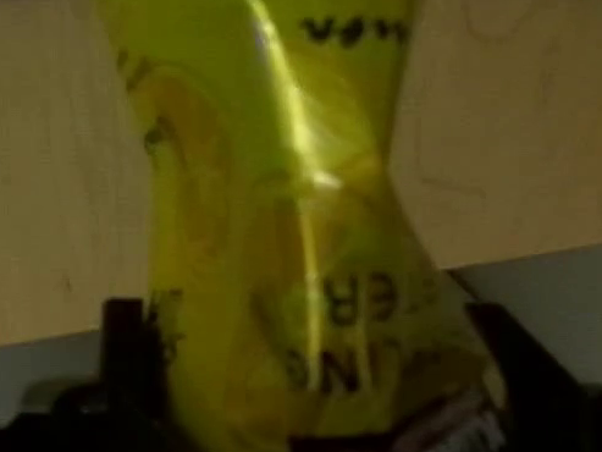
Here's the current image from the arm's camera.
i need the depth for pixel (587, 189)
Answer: Approx. 14.1 in.
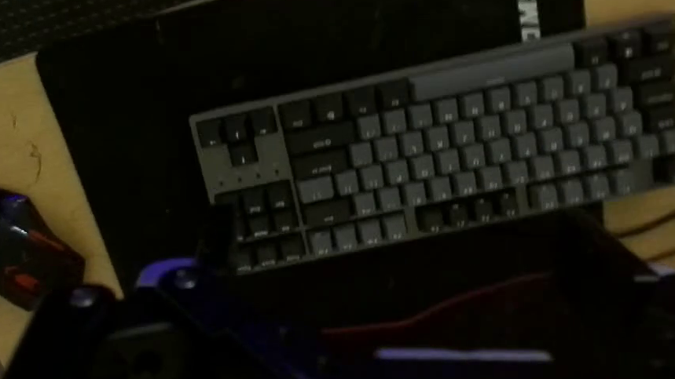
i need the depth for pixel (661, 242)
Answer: Approx. 19.8 in.
